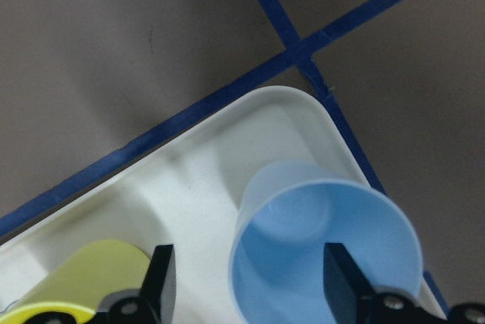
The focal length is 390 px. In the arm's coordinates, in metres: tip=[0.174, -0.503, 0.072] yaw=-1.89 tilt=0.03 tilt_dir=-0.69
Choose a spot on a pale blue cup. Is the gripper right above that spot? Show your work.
Pale blue cup: pixel (287, 244)
Where the gripper would land: (240, 217)
Offset right in the picture ≈ 0.028 m
Offset up in the picture ≈ -0.018 m
Picture right, in the arm's axes = (cos(yaw), sin(yaw)) = (cos(-1.89), sin(-1.89)) = (-0.314, -0.949)
Picture up, in the arm's axes = (-sin(yaw), cos(yaw)) = (0.949, -0.314)
Move = offset right * picture right + offset up * picture up = 0.028 * (-0.314, -0.949) + (-0.018) * (0.949, -0.314) = (-0.026, -0.021) m
Goal = tip + move = (0.174, -0.503) + (-0.026, -0.021) = (0.148, -0.524) m
Length of the move = sqrt((-0.026)^2 + (-0.021)^2) = 0.033 m
Lined up (within 0.02 m)? 0.033 >= 0.02, so no
